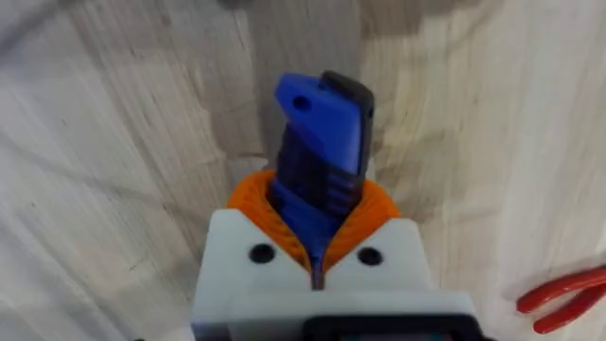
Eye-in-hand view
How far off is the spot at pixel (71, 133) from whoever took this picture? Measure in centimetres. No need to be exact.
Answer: 19
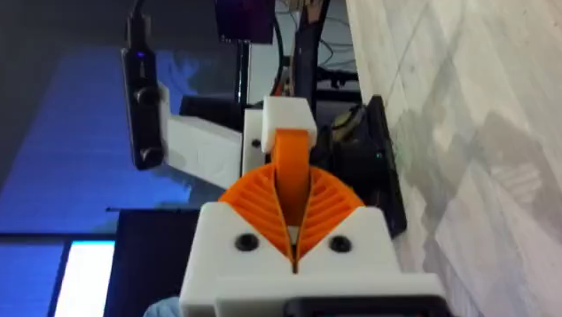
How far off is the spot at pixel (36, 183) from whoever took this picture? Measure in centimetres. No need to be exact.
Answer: 216
